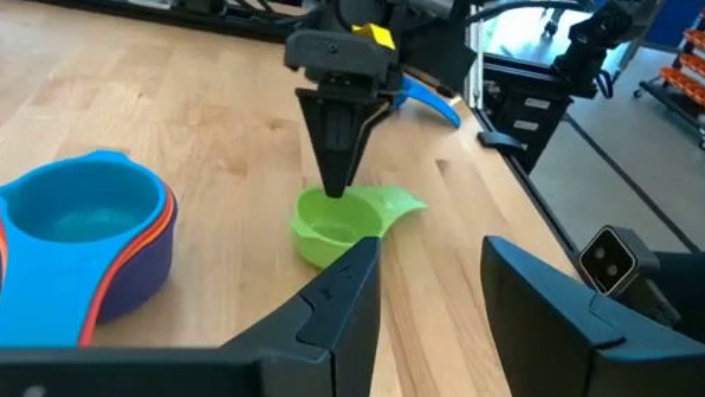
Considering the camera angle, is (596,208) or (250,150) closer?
(250,150)

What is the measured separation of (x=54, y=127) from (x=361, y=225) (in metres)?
0.267

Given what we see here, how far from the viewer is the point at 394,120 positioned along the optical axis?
525 mm

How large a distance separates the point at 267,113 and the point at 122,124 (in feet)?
0.436

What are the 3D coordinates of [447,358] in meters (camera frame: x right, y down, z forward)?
(0.061, 0.102, 0.285)

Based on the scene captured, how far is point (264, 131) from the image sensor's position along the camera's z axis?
44.7cm

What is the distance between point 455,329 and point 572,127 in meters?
2.957

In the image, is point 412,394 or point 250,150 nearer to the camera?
point 412,394

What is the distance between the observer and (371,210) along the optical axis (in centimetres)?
34.3

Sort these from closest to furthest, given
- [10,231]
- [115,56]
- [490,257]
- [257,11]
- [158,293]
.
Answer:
[490,257] < [10,231] < [158,293] < [115,56] < [257,11]

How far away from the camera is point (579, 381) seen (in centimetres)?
6.0

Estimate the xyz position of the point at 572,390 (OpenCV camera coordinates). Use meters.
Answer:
(0.031, 0.027, 0.062)

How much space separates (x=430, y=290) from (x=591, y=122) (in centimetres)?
317.5

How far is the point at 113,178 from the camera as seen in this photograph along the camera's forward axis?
0.271 meters

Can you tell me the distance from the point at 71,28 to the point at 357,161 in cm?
39.8

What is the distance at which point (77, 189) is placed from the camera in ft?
0.871

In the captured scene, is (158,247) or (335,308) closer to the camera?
(335,308)

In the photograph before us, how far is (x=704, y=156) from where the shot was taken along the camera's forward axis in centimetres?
297.0

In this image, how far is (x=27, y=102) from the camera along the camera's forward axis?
15.88 inches

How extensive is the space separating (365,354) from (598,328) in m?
0.044

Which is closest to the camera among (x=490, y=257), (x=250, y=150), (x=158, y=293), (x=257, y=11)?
(x=490, y=257)

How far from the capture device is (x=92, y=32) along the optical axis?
1.745 ft

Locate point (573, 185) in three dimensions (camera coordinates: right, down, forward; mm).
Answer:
(1167, -69, 2275)
